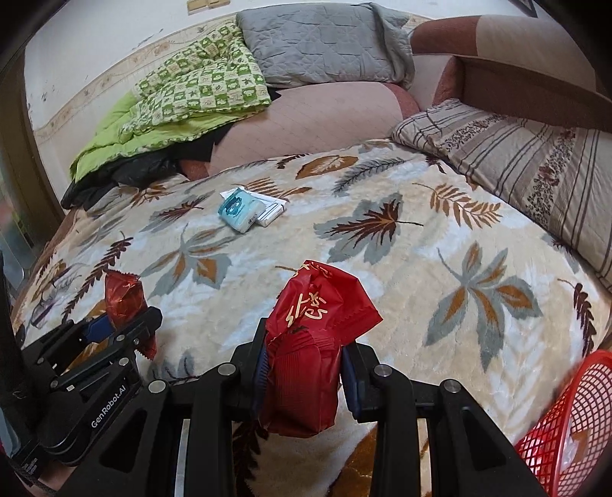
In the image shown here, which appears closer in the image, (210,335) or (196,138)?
(210,335)

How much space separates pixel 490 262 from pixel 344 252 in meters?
0.19

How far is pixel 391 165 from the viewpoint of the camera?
0.45 meters

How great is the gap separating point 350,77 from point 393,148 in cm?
33.5

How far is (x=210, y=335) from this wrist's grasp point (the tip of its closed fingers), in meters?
0.12

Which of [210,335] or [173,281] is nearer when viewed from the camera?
[210,335]

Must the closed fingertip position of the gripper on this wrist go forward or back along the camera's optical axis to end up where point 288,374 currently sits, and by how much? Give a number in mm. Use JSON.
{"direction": "back", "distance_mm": 44}

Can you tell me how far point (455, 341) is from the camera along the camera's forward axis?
16.3cm

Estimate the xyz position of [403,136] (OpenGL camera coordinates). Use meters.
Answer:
(0.281, 0.354, -0.537)

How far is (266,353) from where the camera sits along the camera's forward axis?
9.1 centimetres

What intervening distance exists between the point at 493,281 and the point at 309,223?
0.26 meters

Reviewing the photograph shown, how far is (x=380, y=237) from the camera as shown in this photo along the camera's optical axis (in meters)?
0.28

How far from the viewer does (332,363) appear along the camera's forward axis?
8.8 cm

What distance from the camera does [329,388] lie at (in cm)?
8.5

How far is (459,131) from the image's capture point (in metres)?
0.42

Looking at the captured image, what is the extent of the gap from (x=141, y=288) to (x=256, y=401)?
13.3cm

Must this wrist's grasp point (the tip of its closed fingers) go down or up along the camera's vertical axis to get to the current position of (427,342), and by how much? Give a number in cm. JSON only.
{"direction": "down", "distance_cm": 2.9}

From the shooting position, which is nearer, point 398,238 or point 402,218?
point 398,238

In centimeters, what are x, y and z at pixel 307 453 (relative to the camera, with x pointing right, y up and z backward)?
(0.4, -13.0, -12.3)

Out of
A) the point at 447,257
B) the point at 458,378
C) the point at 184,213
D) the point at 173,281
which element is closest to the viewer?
the point at 458,378

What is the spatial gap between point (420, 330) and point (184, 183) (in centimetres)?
65.4

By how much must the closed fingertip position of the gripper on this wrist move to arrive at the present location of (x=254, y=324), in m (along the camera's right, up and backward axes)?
(-0.045, -0.019, -0.082)

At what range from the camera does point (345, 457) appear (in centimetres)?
11.8

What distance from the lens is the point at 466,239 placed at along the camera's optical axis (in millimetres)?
254

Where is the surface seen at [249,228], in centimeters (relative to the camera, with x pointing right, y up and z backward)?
(-7.8, 5.4, -34.1)

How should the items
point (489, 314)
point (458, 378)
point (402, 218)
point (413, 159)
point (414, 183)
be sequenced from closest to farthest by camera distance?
point (458, 378) < point (489, 314) < point (402, 218) < point (414, 183) < point (413, 159)

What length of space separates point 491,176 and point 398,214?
266 mm
